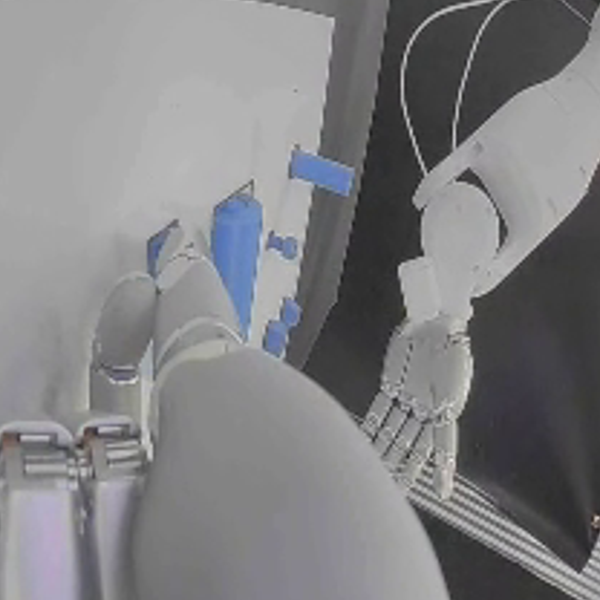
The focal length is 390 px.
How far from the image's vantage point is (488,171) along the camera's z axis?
390 millimetres

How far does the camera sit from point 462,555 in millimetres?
939

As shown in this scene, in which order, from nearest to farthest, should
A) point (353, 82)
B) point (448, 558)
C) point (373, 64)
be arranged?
point (353, 82), point (373, 64), point (448, 558)

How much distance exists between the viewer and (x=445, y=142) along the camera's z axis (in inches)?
31.49

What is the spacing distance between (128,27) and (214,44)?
6.1 centimetres

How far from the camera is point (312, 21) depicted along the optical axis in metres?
0.296

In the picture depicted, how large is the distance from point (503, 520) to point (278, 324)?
1.041 m

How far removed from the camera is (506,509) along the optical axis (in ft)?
3.446

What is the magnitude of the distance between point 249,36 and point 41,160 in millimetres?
145

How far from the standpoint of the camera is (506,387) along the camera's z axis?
3.154ft

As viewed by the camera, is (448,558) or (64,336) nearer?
(64,336)

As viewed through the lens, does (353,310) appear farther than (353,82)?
Yes

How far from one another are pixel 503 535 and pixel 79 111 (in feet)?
4.090

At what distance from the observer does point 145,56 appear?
0.129 meters

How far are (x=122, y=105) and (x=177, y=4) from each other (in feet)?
0.153

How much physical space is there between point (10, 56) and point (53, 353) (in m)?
0.079

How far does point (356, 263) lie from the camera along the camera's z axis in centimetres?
95.0

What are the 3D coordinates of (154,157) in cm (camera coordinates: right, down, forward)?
(-5.6, -4.8, 14.6)

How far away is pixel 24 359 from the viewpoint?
0.101 meters

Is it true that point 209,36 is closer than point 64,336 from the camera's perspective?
No

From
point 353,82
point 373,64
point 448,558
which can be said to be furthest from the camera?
point 448,558

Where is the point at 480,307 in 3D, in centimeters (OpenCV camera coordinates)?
(44.5, 0.4, 93.4)

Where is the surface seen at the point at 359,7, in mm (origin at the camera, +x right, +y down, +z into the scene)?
(87, -283, 441)
